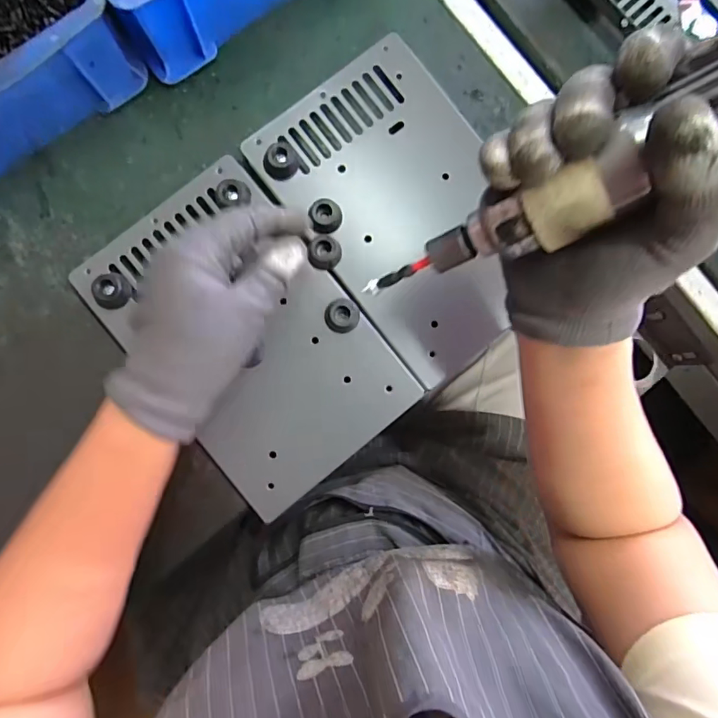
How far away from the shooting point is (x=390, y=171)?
362mm

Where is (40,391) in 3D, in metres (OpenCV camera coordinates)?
(-0.237, 0.024, 0.363)

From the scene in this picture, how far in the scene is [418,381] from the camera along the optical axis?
356 mm

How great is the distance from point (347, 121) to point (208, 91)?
11.2 centimetres

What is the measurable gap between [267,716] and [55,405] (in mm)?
260

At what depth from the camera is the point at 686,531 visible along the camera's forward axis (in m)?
0.326

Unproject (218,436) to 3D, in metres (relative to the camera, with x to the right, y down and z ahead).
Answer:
(-0.101, 0.055, 0.349)

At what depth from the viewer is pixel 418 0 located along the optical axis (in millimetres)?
386

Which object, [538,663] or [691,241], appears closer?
[691,241]

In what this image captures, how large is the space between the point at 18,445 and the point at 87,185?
0.201m

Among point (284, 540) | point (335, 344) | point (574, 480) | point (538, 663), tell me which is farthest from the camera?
point (284, 540)

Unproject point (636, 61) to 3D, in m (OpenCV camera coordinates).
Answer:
(0.101, -0.108, 0.177)

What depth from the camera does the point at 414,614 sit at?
253mm

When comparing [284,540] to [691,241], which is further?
[284,540]

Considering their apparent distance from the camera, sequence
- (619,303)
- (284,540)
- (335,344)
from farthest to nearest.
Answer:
(284,540) → (335,344) → (619,303)

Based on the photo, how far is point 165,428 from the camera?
0.870 feet

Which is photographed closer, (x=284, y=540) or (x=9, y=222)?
(x=9, y=222)

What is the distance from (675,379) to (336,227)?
36.5cm

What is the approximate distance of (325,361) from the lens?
14.07 inches

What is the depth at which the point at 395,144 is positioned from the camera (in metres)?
0.364

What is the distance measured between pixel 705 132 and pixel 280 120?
0.946 feet

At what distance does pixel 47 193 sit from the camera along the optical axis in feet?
1.207

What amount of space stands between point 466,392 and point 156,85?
15.77 inches
